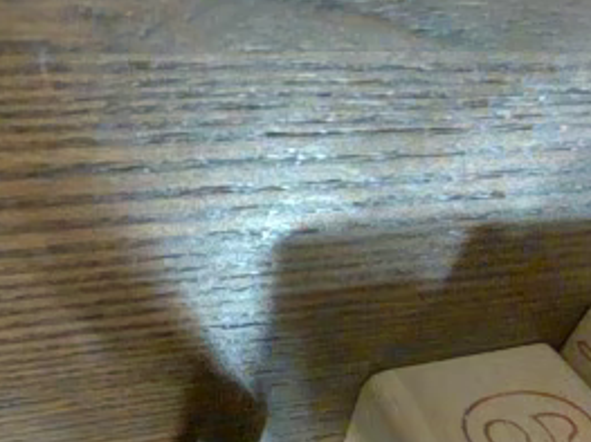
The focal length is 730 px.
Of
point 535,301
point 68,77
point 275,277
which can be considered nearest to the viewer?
point 68,77

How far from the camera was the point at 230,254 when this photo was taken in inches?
2.96

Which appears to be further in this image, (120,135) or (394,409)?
(394,409)

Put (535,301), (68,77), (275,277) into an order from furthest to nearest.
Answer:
(535,301) > (275,277) > (68,77)

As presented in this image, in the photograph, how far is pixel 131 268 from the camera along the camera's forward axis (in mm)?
71

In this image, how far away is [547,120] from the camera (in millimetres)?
82

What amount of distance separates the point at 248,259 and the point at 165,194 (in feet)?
0.043

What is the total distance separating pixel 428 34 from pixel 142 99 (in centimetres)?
2.7

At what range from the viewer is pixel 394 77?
70 mm

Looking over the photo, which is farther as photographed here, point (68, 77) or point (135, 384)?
point (135, 384)

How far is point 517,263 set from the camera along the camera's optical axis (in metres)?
0.094

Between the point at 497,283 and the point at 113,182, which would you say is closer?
the point at 113,182

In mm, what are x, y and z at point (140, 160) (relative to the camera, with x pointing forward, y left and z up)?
(64, 14, 5)

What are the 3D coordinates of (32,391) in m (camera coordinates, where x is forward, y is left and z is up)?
(0.075, 0.028, -0.018)

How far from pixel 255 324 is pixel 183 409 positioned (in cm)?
1.5

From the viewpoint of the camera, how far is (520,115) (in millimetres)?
80

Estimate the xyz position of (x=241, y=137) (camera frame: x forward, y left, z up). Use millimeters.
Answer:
(68, 5, 8)

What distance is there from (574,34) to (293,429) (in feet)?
0.188

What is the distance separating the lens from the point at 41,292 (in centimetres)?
6.8

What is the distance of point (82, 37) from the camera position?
0.056 metres

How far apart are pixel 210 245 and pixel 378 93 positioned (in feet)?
0.072

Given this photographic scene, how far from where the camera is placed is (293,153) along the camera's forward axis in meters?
0.071
